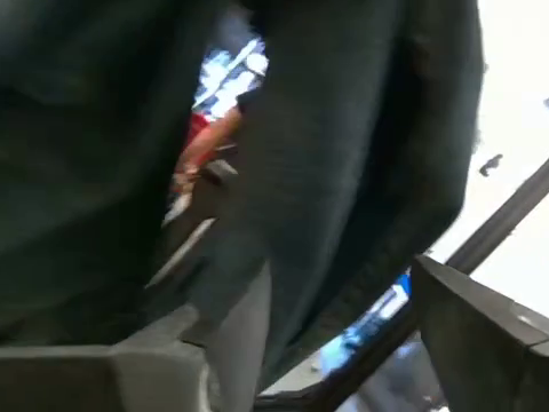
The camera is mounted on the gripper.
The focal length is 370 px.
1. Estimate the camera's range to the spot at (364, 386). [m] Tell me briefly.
Estimated at 0.592 metres.
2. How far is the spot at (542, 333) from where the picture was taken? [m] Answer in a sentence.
I'd estimate 0.058 metres.
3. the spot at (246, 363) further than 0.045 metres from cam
Yes
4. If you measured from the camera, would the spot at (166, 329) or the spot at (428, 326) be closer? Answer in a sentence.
It's the spot at (166, 329).
